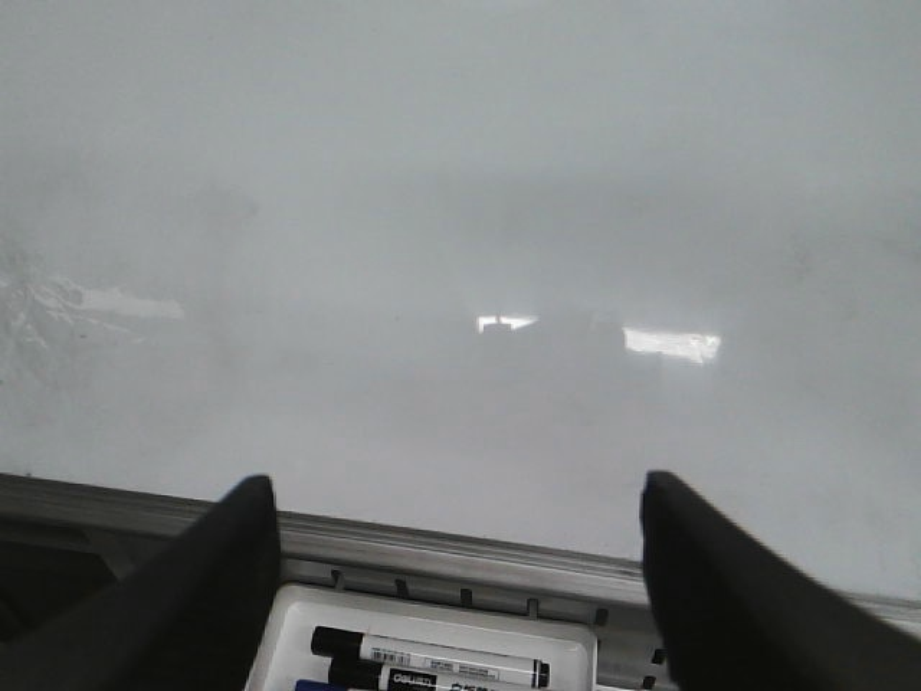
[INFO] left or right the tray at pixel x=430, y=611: left
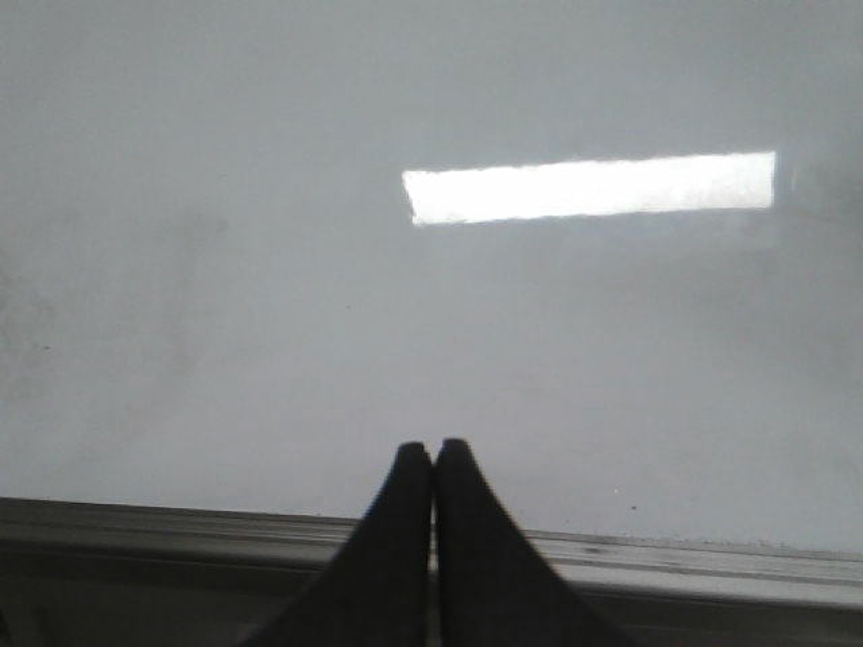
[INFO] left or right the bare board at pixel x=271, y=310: left
